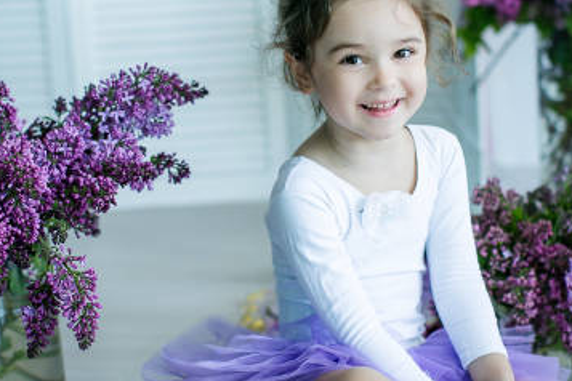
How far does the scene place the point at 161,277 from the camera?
230 cm

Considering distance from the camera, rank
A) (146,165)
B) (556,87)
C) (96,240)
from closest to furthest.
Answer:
(146,165), (556,87), (96,240)

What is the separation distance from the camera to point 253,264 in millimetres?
2343

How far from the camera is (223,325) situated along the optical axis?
1.50m

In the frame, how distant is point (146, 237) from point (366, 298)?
1510 mm

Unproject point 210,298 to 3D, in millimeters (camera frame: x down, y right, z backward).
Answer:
(228, -160, -2115)

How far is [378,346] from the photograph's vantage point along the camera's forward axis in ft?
3.97

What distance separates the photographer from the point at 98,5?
290 centimetres

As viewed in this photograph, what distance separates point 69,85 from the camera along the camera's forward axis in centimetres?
295

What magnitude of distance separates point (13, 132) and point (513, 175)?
2030 millimetres

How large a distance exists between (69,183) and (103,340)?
835 mm

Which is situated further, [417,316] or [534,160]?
[534,160]

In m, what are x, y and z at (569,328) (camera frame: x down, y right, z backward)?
(0.19, 0.40, -1.42)

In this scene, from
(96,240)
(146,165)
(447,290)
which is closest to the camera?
(146,165)

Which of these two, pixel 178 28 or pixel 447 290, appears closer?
pixel 447 290

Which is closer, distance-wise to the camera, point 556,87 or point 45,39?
point 556,87

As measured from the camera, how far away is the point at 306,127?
2.92 metres

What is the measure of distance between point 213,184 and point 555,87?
115cm

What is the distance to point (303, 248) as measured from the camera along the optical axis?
4.08 feet

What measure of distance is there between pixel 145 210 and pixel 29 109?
465 mm

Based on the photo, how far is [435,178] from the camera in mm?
1352

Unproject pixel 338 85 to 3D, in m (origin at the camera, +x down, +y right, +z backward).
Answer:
(-0.13, 0.07, -1.25)

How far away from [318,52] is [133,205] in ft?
6.01
